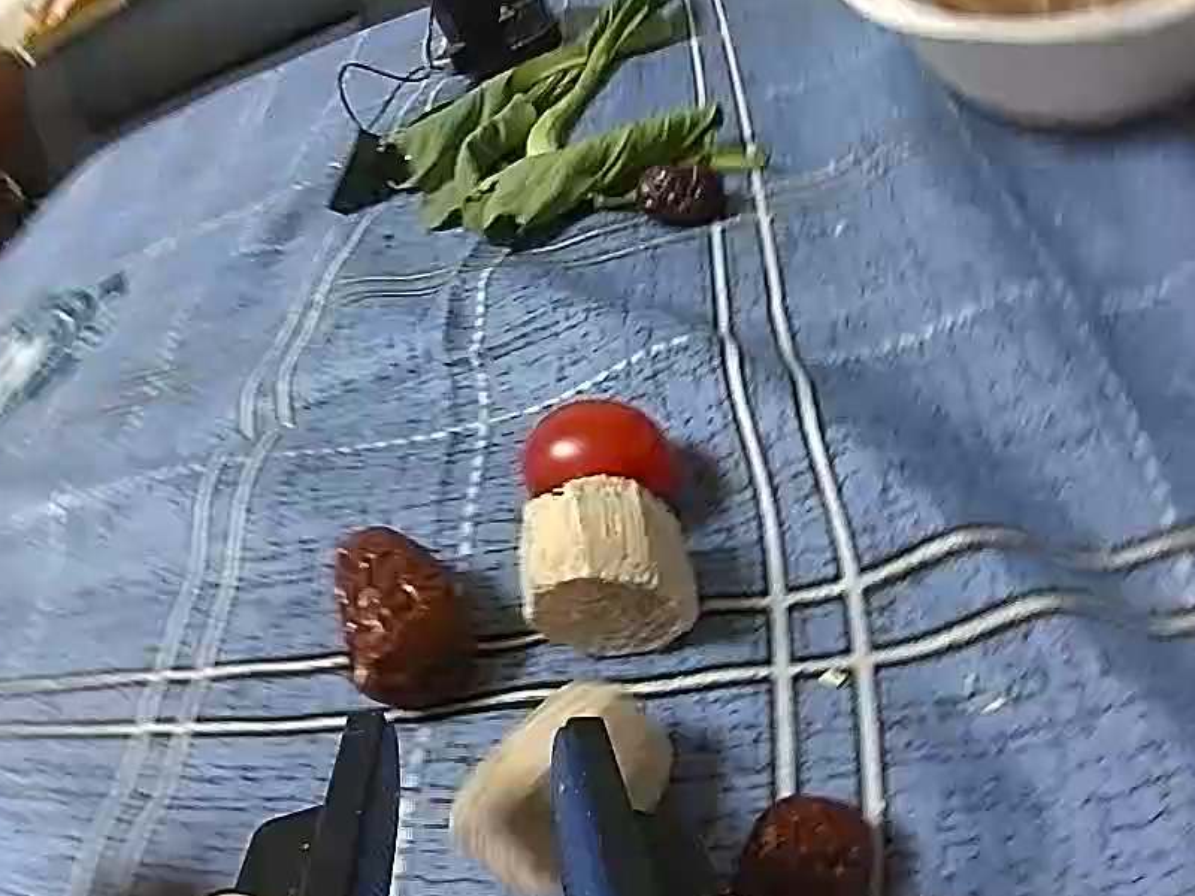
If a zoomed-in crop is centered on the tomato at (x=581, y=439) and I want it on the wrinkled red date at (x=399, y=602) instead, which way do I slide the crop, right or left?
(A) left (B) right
A
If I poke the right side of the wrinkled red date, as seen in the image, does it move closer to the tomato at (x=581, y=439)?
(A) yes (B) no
B
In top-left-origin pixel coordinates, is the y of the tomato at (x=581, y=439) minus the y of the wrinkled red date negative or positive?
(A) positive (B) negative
B
